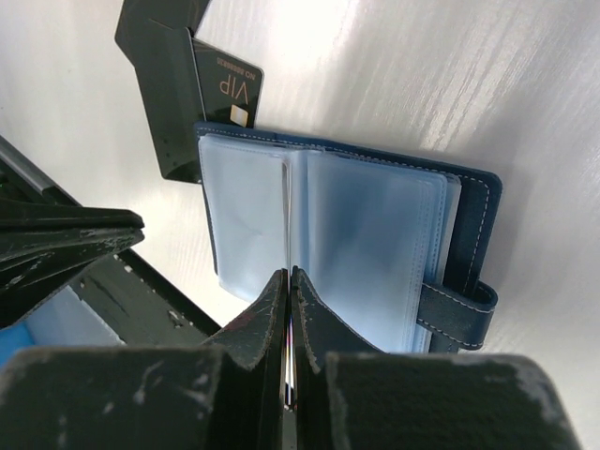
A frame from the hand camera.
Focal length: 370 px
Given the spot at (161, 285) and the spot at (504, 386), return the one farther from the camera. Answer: The spot at (161, 285)
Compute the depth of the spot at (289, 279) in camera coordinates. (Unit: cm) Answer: Roughly 13.4 centimetres
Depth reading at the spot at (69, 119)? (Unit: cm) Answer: Roughly 29.1 centimetres
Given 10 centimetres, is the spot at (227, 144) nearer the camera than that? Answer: No
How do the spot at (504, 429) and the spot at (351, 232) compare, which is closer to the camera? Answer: The spot at (504, 429)
